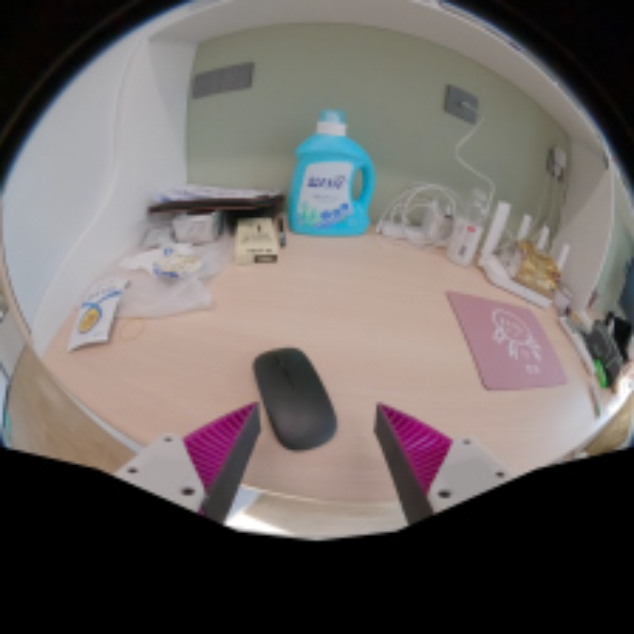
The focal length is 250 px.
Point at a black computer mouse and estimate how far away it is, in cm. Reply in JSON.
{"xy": [298, 406], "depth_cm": 19.7}
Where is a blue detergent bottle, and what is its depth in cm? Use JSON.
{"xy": [321, 202], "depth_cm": 45.8}
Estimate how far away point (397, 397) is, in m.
0.241
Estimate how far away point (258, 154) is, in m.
0.511
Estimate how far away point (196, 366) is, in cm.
24.5
